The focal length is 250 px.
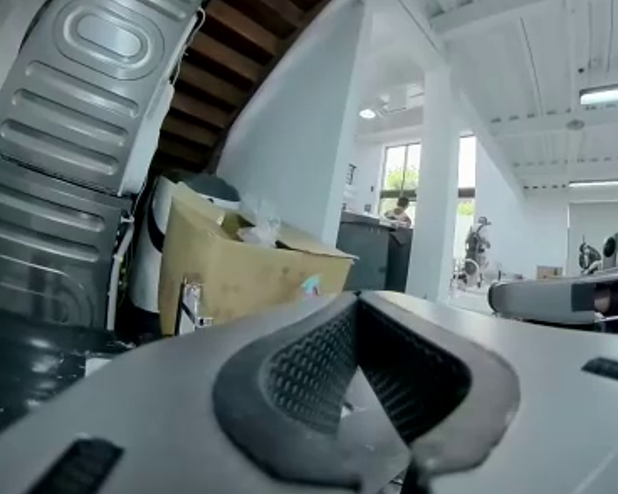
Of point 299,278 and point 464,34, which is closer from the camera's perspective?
point 299,278

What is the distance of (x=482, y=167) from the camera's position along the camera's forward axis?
12.026ft

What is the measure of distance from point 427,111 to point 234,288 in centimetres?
191.1

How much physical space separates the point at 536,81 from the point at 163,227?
11.230 ft

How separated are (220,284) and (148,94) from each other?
2.093 feet

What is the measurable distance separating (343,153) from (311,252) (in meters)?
0.621

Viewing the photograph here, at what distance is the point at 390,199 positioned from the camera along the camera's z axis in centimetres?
360.3

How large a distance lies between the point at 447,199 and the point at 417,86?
171.1cm

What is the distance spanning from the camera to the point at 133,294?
137.7 cm

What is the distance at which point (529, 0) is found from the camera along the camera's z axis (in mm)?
711

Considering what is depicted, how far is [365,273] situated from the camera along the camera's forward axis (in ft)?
5.246

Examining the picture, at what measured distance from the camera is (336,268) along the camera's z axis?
921 mm

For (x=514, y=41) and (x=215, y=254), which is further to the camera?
(x=514, y=41)

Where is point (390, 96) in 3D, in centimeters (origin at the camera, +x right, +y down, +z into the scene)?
(99.5, -183.9, 264.7)

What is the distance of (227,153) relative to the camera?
2364 millimetres

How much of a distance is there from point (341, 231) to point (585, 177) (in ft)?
16.977

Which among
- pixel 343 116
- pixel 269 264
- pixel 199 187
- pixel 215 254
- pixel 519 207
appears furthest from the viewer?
pixel 519 207

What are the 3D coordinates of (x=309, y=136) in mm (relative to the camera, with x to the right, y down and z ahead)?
(-7, -624, 1361)

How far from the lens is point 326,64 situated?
4.392ft

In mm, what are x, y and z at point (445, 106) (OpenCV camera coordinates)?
(1055, -1044, 1561)

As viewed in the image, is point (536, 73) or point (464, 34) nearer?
point (464, 34)

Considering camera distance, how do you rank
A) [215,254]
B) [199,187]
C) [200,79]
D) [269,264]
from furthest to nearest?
[200,79], [199,187], [269,264], [215,254]

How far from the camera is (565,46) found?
1006 mm
